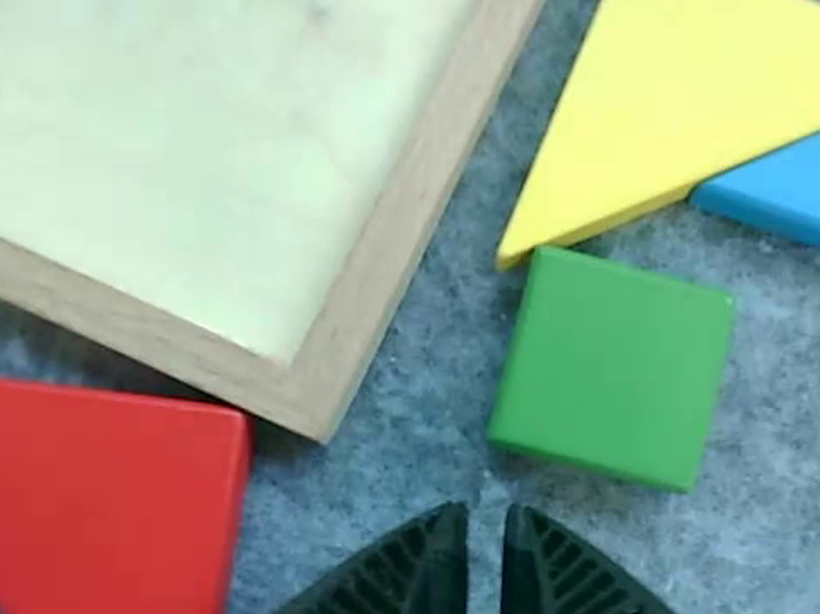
(1) How far away does the yellow triangle sit from the point where this was shot? Give it in mm.
Solution: 135
(2) For my lab report, what is the width of the green square? Give it in mm.
Solution: 35
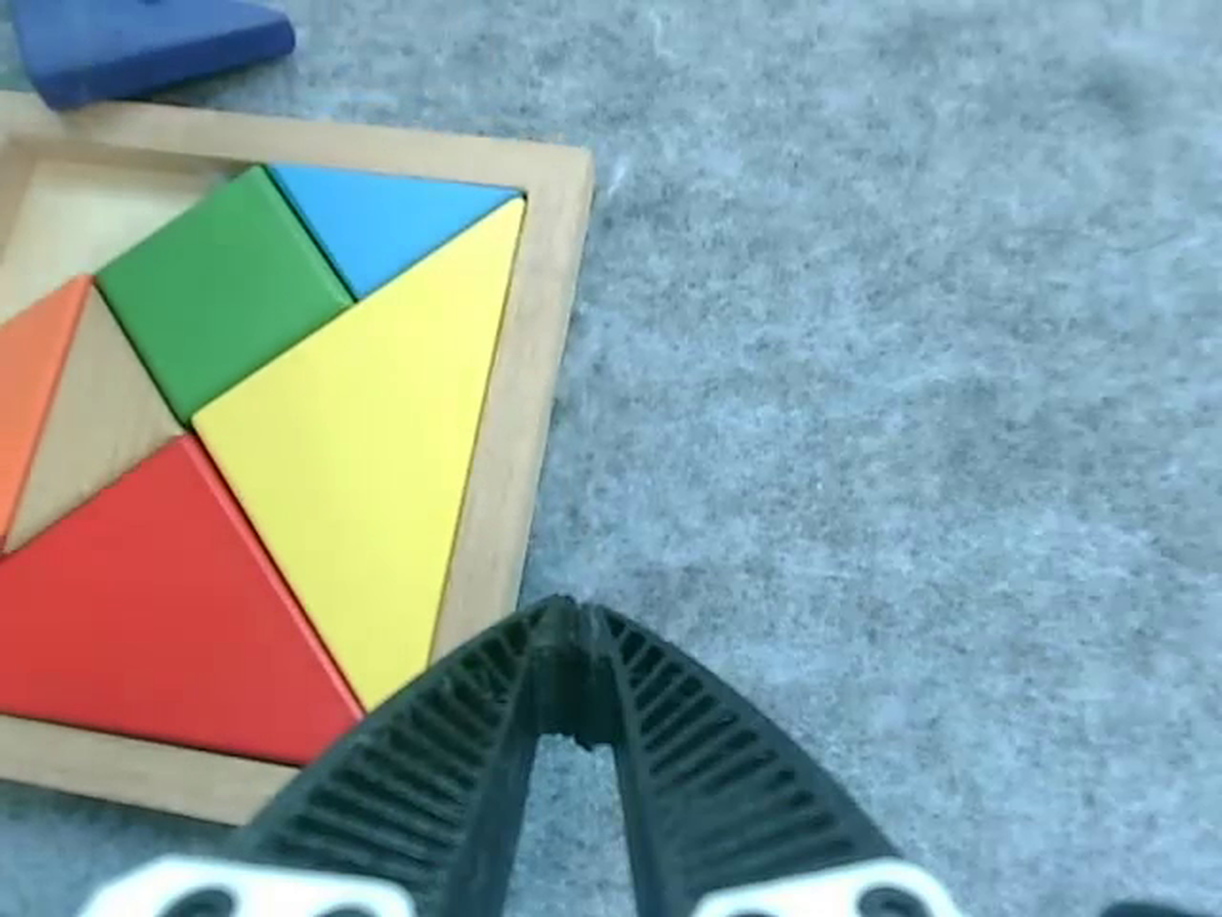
(3) How far away does the green square sit from the point where this was shot? Give it in mm.
Solution: 148
